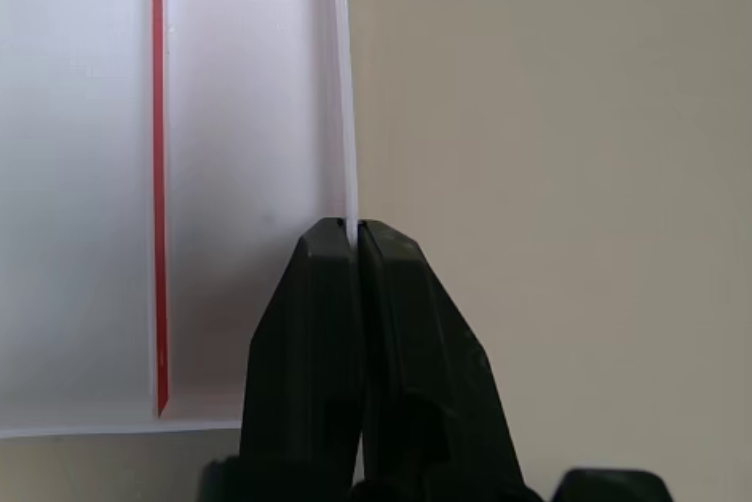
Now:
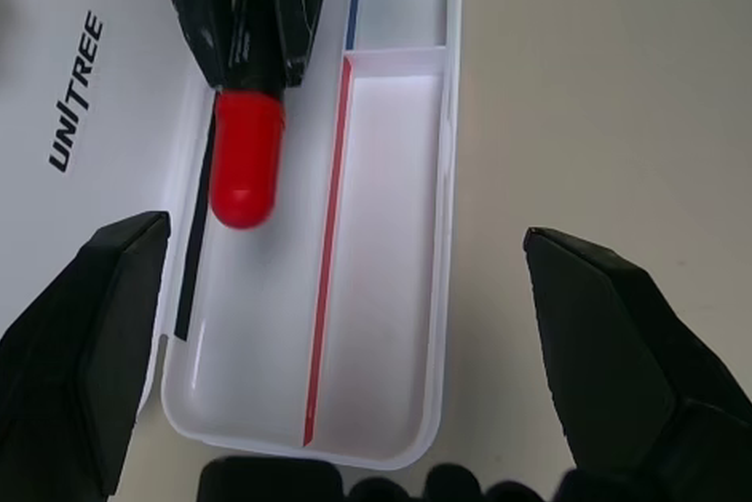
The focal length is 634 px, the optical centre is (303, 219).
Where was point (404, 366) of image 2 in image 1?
out of view
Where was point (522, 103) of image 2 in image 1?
[597, 181]
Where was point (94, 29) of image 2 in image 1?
out of view
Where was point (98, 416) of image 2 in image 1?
on the gripper
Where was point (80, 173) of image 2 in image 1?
out of view
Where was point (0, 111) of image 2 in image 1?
out of view
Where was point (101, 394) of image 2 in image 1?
on the gripper
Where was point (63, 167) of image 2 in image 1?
out of view
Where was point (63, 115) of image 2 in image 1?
out of view
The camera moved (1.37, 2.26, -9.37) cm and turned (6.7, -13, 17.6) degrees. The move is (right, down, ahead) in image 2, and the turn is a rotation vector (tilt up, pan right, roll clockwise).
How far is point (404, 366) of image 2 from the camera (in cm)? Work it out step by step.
In image 1: out of view, so can't triangulate
Depth by eye ~ 19.0 cm
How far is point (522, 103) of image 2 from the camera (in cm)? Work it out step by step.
In image 1: (597, 181)
Lens distortion: small
Corrected for the turn = (597, 181) rotated by (-6.7, 13, -17.6) degrees = (771, 131)
Shift in x = 771 - 522 = 249 px
Pixels from centre = 771 - 303 = 468 px
Depth = (focal length * move right - pixels from centre * move ahead) / shift = (634 * 1.37 - 468 * (-9.37)) / 249 = (868.58 - (-4385.16)) / 249 = 5253.74 / 249 = 21.1 cm
